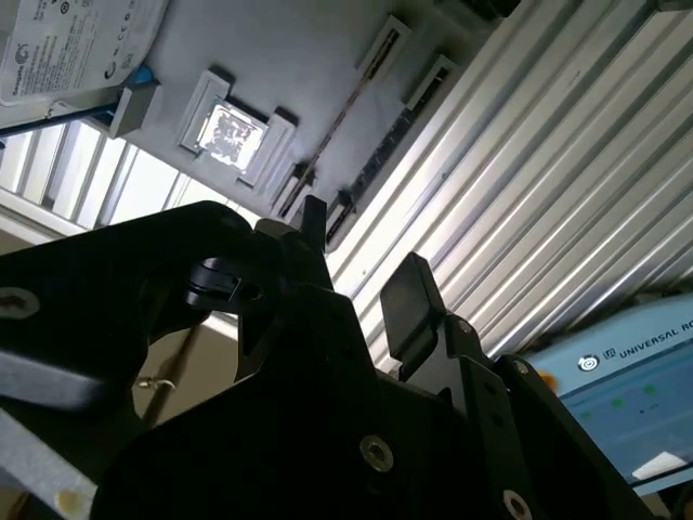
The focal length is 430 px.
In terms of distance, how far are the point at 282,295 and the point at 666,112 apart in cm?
31.9

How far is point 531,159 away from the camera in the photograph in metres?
0.304

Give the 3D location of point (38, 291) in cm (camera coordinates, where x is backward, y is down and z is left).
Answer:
(-6.8, 0.5, 4.9)

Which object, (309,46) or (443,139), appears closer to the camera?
(309,46)

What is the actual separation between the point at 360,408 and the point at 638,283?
374mm

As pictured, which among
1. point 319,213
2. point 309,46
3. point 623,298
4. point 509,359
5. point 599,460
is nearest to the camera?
point 599,460

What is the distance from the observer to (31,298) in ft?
0.217

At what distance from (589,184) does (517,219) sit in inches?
2.21

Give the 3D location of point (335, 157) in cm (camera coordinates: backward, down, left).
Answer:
(-29.5, -7.0, 0.7)

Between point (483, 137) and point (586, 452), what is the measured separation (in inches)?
9.82

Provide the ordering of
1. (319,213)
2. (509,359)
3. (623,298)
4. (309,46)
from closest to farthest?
(509,359)
(319,213)
(309,46)
(623,298)

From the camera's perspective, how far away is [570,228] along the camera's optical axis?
32.9cm

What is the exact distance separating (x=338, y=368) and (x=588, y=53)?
29.4 cm

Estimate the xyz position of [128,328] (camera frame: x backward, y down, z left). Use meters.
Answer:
(-0.069, 0.011, 0.035)

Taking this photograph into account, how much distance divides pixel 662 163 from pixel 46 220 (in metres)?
0.460

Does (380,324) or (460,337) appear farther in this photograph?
(380,324)

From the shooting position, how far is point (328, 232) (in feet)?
0.983

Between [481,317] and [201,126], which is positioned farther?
[481,317]

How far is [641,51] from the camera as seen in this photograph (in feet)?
0.889

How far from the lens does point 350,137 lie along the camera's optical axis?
289 millimetres

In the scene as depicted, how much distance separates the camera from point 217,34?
0.848 feet

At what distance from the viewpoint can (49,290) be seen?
0.069 m

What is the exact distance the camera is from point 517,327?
375 mm
